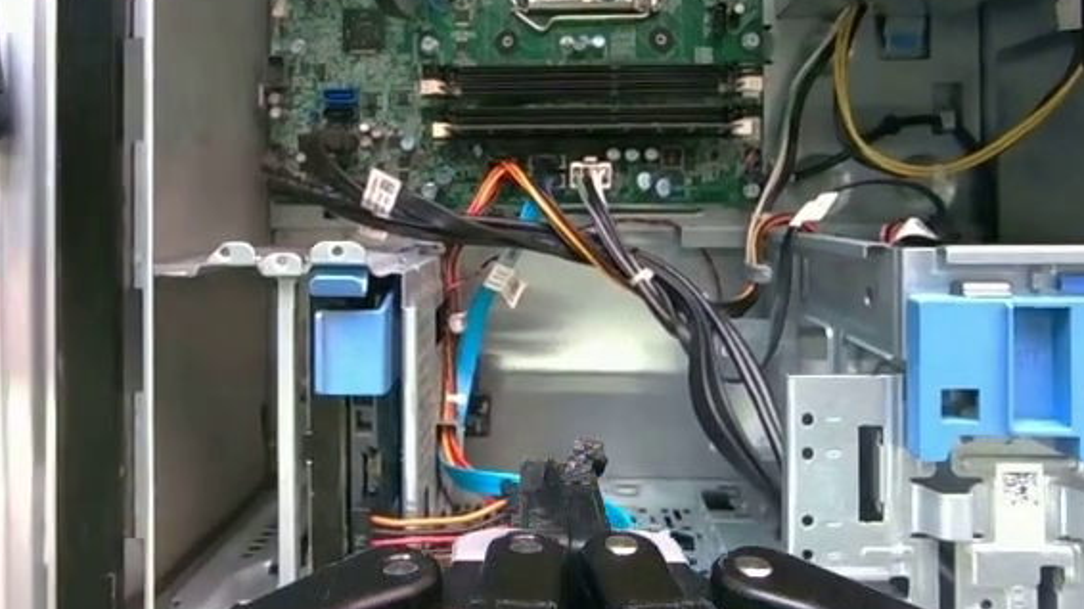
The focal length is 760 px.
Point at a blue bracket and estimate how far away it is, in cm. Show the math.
Location: (1031, 366)
Edge pixels: (1016, 297), (1016, 437)
Apparent size = 437 − 297 = 140 px
Actual size ≈ 3.9 cm
Distance = focal length × actual size / apparent size = 760 × 3.9 / 140 = 21.2 cm
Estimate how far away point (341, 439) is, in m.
0.241
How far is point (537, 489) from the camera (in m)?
0.158
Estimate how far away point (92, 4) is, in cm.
22.5
